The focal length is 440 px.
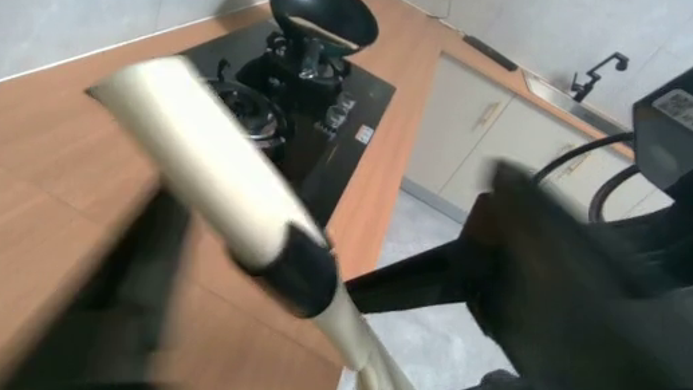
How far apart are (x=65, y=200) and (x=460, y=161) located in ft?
5.750

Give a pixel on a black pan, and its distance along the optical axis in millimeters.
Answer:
(315, 8), 954 millimeters

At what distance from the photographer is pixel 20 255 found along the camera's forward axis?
1.249 ft

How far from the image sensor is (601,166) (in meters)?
1.837

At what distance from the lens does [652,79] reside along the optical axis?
1888mm

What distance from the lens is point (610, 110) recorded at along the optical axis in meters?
1.983

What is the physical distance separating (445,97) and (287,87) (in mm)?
1127

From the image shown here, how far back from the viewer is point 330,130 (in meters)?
0.834

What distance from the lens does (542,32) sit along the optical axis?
1.878 meters

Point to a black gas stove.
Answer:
(288, 95)

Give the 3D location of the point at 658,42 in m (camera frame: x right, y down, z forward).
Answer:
(1.222, -0.602, 1.811)

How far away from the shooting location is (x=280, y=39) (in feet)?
2.846

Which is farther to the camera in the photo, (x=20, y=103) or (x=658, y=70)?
(x=658, y=70)

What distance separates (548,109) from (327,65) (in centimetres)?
124.5

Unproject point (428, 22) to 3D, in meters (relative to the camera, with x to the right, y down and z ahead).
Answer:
(0.336, -0.727, 1.869)

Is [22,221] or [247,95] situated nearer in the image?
[22,221]

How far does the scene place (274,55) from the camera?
86.3 centimetres

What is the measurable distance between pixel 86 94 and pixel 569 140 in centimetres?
176.6

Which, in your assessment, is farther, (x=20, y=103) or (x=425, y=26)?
(x=425, y=26)
